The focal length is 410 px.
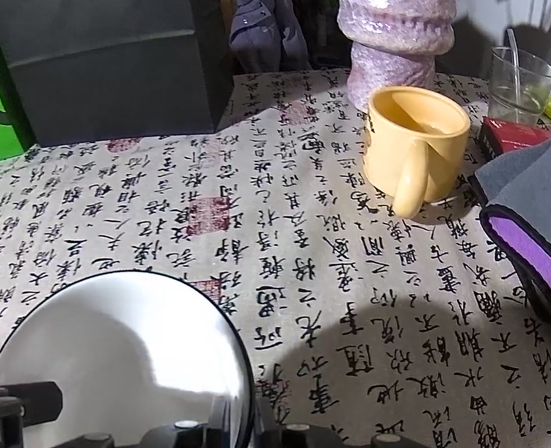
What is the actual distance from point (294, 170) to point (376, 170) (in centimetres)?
8.4

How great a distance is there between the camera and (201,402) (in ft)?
0.530

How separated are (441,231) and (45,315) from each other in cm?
32.7

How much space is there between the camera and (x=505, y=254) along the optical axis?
1.032 feet

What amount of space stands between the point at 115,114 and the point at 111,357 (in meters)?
0.390

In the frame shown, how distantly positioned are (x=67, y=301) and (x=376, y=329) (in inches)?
8.38

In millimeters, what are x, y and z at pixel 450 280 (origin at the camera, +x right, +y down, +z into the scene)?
(145, 41, 321)

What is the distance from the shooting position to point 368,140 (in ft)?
1.283

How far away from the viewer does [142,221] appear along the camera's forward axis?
15.33 inches

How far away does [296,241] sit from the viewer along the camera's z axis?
352 mm

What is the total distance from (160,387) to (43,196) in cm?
36.2

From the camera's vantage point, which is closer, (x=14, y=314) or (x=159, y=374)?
(x=159, y=374)

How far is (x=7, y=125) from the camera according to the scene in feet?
1.603

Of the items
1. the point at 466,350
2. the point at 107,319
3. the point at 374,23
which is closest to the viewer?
the point at 107,319

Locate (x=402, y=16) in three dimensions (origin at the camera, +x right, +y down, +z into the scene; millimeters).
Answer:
(138, -230, 400)

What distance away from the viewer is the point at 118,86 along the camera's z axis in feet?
1.495

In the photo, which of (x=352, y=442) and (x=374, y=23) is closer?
(x=352, y=442)

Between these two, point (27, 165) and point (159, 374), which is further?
point (27, 165)

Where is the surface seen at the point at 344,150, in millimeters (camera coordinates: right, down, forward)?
(77, -83, 456)

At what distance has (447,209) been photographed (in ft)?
1.257

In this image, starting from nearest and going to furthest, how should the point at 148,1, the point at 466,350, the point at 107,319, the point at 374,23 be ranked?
1. the point at 107,319
2. the point at 466,350
3. the point at 148,1
4. the point at 374,23

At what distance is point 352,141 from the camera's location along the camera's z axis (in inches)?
18.53

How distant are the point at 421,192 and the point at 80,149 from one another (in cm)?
41.7
